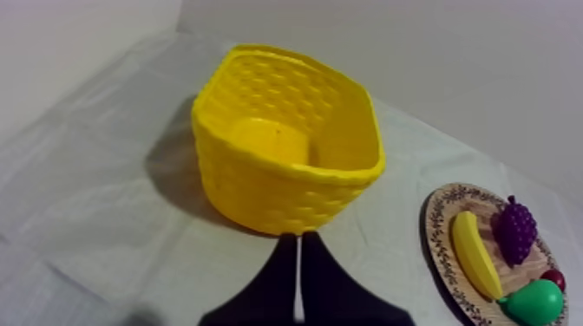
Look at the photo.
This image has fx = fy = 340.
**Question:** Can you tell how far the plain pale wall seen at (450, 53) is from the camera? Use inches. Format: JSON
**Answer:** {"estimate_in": 23.2}

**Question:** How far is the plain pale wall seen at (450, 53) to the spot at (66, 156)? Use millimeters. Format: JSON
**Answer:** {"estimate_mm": 673}

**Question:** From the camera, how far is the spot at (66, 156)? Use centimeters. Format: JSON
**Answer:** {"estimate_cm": 33.0}

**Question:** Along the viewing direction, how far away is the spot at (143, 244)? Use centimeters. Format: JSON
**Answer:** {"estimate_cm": 28.9}

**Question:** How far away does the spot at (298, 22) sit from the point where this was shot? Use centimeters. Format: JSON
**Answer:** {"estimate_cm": 62.6}

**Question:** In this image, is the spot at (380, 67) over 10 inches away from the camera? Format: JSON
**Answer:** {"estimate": true}

